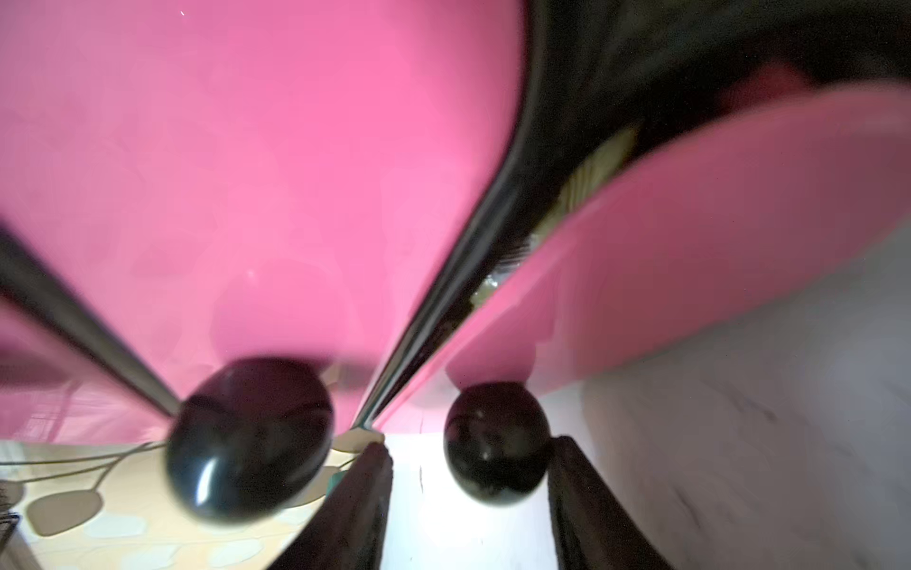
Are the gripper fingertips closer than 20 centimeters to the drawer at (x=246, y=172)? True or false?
true
